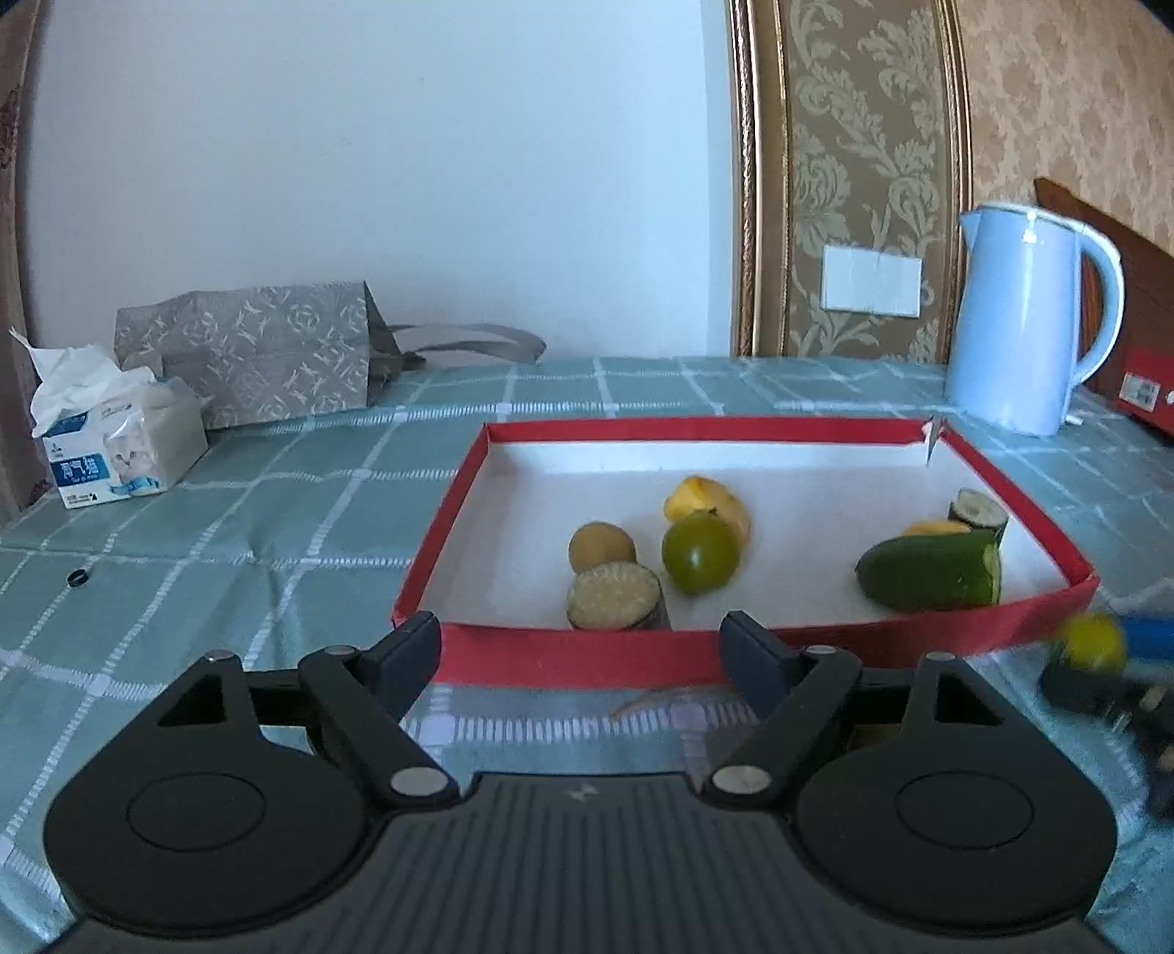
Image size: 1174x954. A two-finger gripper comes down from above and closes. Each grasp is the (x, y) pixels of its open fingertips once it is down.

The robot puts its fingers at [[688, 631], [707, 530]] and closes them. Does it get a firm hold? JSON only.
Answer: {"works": false, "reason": "blocked"}

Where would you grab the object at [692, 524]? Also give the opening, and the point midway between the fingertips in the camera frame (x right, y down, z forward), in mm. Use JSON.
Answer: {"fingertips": [[632, 545], [771, 605]], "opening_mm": 75, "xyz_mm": [52, 39, 244]}

